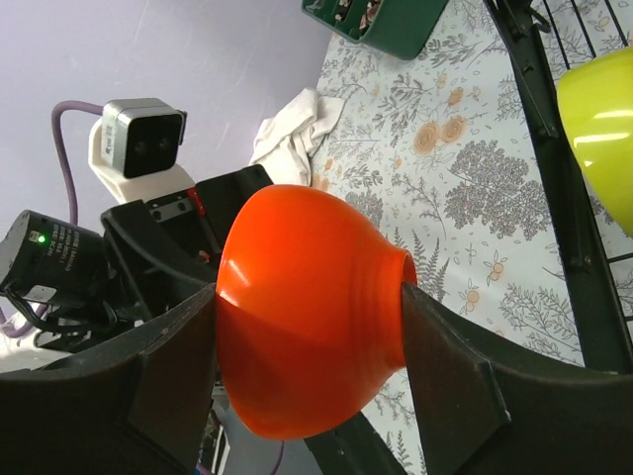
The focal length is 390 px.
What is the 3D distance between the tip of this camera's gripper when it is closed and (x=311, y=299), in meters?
0.019

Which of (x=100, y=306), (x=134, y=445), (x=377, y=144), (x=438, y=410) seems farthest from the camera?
(x=377, y=144)

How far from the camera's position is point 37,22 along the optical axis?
606 millimetres

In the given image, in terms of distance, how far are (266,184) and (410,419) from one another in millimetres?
289

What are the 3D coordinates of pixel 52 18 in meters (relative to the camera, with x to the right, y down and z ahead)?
(-0.420, -0.356, 0.612)

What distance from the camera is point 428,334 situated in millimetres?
107

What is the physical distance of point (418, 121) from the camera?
0.474 m

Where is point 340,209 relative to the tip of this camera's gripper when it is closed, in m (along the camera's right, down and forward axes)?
(0.011, -0.032, 0.004)

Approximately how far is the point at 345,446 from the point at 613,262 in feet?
1.224

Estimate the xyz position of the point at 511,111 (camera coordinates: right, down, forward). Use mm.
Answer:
(182, -122, 359)

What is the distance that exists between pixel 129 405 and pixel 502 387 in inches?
2.61

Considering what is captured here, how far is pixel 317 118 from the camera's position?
69.1 centimetres

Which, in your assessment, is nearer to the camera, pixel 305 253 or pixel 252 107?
pixel 305 253

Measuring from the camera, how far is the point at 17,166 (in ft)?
2.142

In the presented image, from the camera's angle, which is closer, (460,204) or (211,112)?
(460,204)

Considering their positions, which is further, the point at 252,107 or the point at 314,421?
the point at 252,107

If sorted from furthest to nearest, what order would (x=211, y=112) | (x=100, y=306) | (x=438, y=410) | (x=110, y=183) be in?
(x=211, y=112)
(x=100, y=306)
(x=110, y=183)
(x=438, y=410)

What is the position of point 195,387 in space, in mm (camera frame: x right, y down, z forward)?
(-34, 41, 108)

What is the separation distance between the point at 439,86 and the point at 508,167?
155mm

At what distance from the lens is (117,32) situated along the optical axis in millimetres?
650

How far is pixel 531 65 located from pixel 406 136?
0.226 metres

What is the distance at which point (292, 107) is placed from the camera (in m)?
0.716

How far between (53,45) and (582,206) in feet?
2.507

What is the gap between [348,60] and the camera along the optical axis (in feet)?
2.188

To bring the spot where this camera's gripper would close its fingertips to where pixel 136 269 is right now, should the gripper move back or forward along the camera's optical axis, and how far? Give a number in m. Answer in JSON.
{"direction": "forward", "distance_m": 0.054}

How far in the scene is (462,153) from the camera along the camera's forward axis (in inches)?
15.90

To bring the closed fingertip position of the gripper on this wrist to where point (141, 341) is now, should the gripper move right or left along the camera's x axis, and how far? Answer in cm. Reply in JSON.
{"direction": "left", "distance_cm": 3.9}
